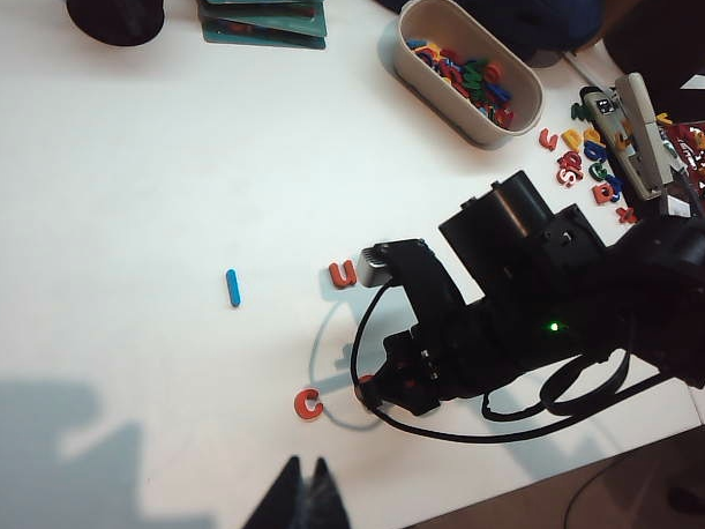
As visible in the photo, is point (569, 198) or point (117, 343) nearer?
point (117, 343)

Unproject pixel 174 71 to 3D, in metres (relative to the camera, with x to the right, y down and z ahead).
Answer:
(-0.168, -0.183, 0.501)

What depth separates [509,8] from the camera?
60.6cm

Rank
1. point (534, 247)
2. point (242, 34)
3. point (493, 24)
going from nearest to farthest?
point (534, 247) < point (242, 34) < point (493, 24)

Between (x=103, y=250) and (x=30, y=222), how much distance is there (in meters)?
0.056

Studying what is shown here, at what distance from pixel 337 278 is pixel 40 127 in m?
0.278

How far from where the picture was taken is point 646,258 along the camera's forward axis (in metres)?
0.251

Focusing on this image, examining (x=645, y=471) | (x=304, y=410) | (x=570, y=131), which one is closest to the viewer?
(x=304, y=410)

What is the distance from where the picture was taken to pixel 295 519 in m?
0.087

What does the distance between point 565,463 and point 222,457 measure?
324 mm

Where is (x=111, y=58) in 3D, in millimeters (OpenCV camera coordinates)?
(-220, -188, 483)

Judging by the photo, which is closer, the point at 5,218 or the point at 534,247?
the point at 534,247

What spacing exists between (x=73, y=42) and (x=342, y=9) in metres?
0.288

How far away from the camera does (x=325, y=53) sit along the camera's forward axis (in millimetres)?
575

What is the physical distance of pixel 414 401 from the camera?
1.222ft

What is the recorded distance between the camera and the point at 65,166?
43.3 centimetres

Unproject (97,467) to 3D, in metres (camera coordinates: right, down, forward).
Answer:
(-0.178, 0.142, 0.369)

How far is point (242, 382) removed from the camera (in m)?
0.423

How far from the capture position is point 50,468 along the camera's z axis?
14.14 inches

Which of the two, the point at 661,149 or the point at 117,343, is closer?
the point at 117,343

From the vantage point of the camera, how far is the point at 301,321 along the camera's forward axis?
1.505 ft

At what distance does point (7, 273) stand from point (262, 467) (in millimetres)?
239

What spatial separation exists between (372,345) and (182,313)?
0.166 meters
